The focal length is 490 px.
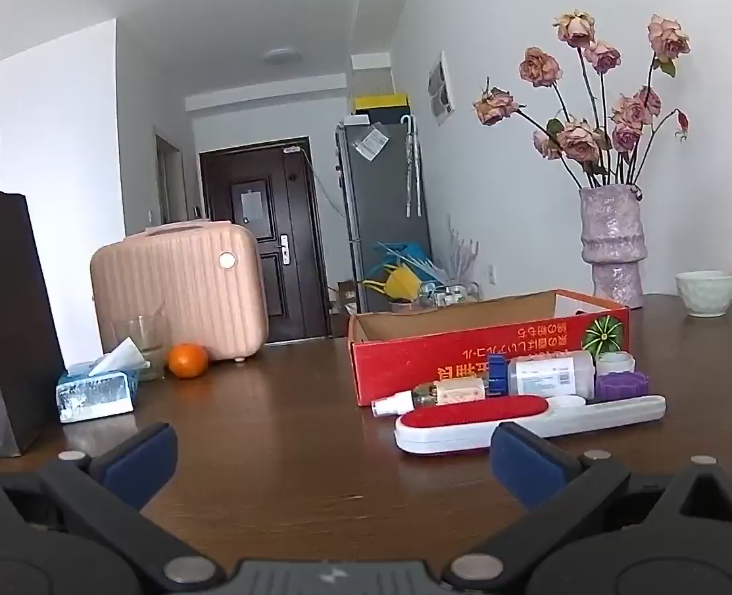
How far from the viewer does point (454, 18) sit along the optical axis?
7.032 feet

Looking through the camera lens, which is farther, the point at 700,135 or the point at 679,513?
the point at 700,135

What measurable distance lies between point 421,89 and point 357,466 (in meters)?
3.070

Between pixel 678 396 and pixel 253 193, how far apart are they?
5041 millimetres

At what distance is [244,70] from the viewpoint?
4159mm

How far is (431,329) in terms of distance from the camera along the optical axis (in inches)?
29.12

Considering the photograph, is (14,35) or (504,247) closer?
(504,247)

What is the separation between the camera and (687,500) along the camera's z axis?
0.234 feet

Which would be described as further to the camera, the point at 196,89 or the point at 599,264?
the point at 196,89

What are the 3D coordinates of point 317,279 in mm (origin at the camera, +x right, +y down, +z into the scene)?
(-514, -192, 5196)

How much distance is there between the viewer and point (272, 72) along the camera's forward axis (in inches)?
171.95

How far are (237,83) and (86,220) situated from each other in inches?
96.28

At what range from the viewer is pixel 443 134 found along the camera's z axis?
2738mm

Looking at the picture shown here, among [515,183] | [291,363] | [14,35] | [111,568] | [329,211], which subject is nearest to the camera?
[111,568]

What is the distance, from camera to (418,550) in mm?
253

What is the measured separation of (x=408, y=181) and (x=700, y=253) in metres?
2.713

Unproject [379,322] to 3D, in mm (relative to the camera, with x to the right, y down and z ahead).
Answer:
(21, 38, 741)

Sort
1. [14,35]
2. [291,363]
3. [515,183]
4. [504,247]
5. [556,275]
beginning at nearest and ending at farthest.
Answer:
[291,363] → [556,275] → [515,183] → [504,247] → [14,35]

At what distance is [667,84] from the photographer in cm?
85.1

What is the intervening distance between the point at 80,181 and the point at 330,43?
7.802 feet

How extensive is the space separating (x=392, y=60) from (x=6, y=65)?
3095mm

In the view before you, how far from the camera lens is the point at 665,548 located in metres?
0.058

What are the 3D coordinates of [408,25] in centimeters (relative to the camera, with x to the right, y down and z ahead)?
(31.7, -190.2, 306.6)
